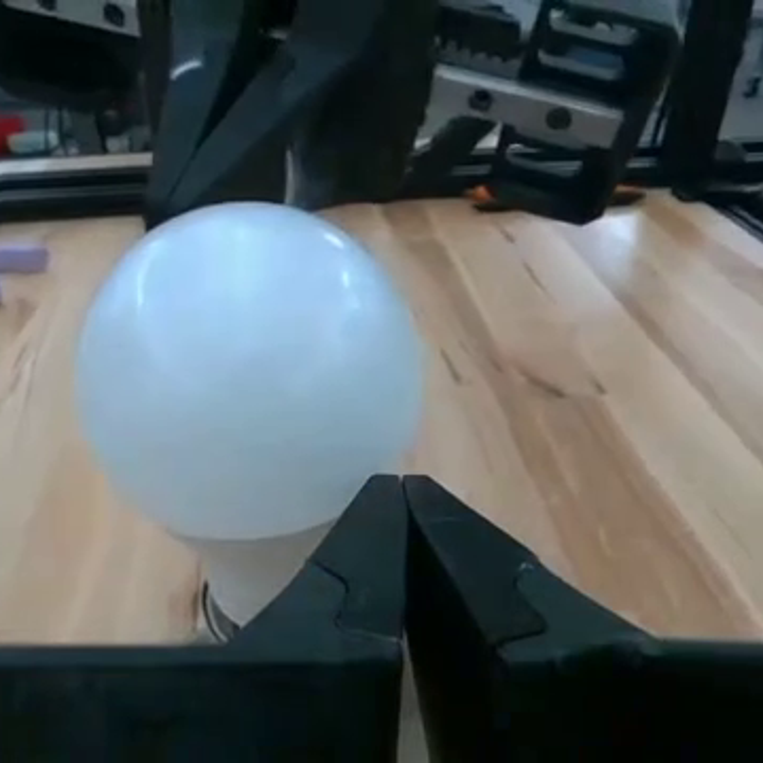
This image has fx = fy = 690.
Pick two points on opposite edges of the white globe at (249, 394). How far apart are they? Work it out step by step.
Actual size ≈ 5.5 cm
Endpoints: (249, 204), (249, 539)
Size in the image = 539 − 204 = 335 px
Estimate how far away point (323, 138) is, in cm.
16.8
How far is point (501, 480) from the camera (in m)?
0.293
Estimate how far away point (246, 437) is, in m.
0.101
